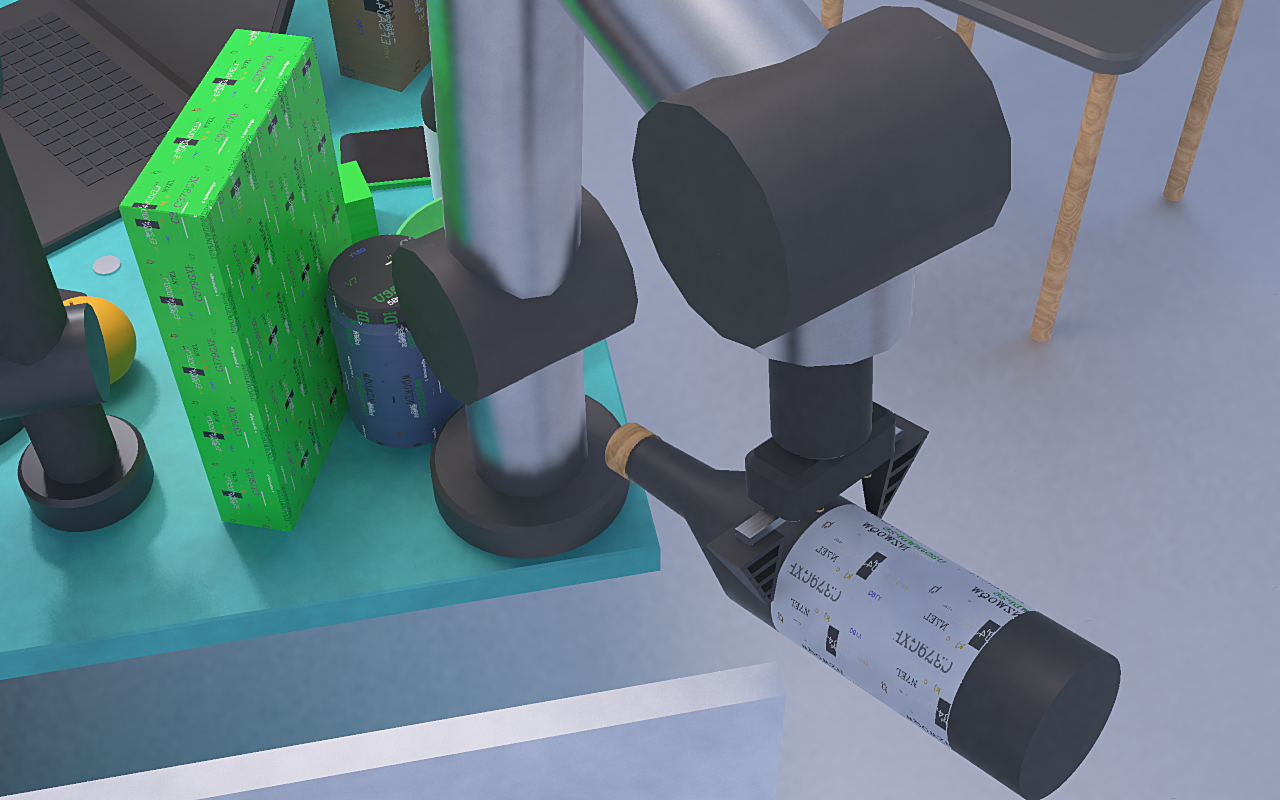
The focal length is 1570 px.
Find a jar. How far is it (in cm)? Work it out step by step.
Location: (382, 350)
Endpoints: (358, 241), (418, 445)
Apparent size = √((418 - 358)² + (445 - 241)²) = 213 px
Actual size ≈ 15.6 cm
Depth = focal length · actual size / apparent size = 1570 · 15.6 / 213 = 115.0 cm
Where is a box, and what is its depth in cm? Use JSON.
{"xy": [249, 272], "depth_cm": 97.2}
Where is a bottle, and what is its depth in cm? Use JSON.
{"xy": [904, 624], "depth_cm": 72.6}
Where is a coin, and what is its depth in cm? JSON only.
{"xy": [106, 265], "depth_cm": 130.3}
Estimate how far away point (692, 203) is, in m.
0.643
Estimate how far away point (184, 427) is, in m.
1.182
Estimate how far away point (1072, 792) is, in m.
1.663
